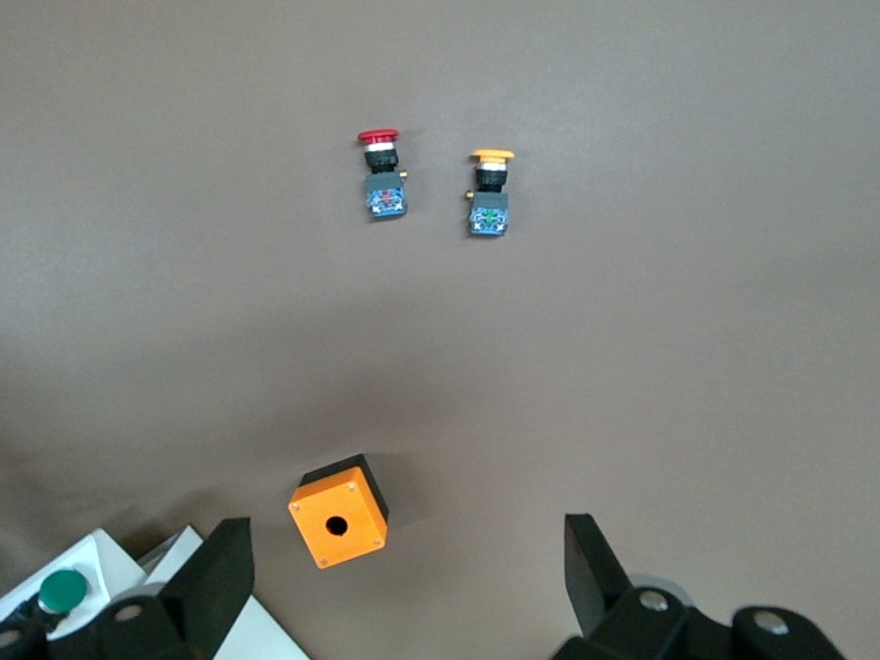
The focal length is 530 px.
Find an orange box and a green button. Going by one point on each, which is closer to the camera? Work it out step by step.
Orange box: pixel (337, 508), depth ≈ 51.5 cm
Green button: pixel (62, 590), depth ≈ 45.0 cm
Compare the depths: 45.0 < 51.5
Closer: green button
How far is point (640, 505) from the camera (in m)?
0.590
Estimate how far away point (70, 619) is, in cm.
45.9
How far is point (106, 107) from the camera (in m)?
0.494
